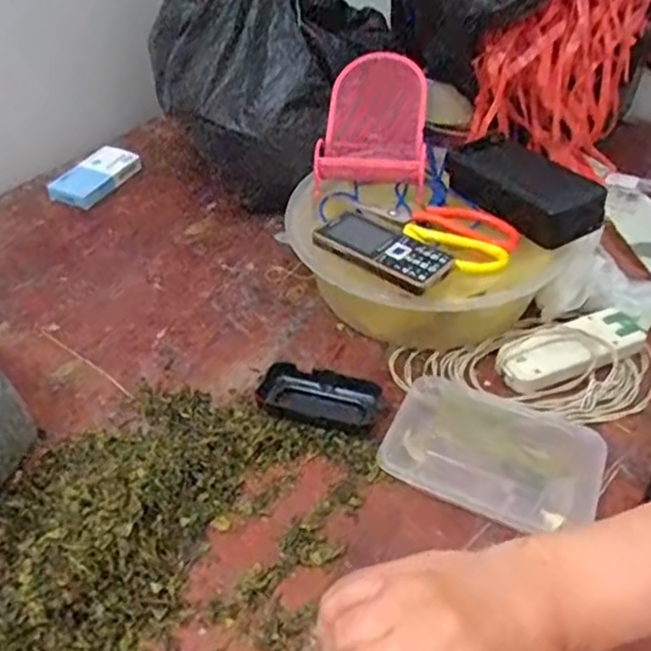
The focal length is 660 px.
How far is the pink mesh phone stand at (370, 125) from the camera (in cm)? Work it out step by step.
Endpoints: (372, 52), (372, 183)
Actual size ≈ 13.9 cm
Size in pixels = 183 - 52 = 131 px
Distance from the camera = focal length · actual size / size in pixels = 660 · 13.9 / 131 = 70.0 cm
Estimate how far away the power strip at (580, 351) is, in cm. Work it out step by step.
Endpoints: (502, 376), (637, 323)
Actual size ≈ 13.9 cm
Size in pixels = √((637 - 502)² + (376 - 323)²) = 145 px
Distance from the camera = focal length · actual size / size in pixels = 660 · 13.9 / 145 = 63.3 cm
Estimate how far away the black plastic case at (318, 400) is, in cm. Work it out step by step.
Endpoints: (259, 382), (378, 411)
Actual size ≈ 11.2 cm
Size in pixels = √((378 - 259)² + (411 - 382)²) = 122 px
Distance from the camera = focal length · actual size / size in pixels = 660 · 11.2 / 122 = 60.6 cm
